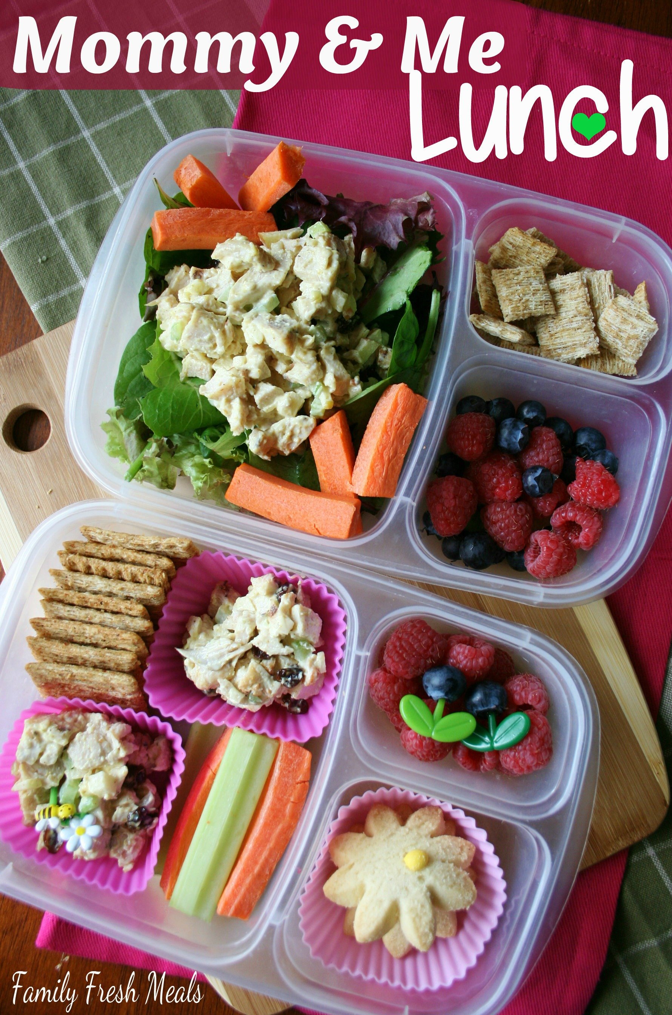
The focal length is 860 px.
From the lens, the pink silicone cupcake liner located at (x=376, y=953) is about 356 mm away.
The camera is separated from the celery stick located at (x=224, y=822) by 349 mm.
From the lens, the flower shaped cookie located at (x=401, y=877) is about 340 mm away.
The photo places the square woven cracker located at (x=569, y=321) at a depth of 368 mm.
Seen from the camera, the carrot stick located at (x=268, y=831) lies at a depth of 349 mm.
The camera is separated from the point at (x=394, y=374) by 354 mm.
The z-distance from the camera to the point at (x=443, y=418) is 370 mm.
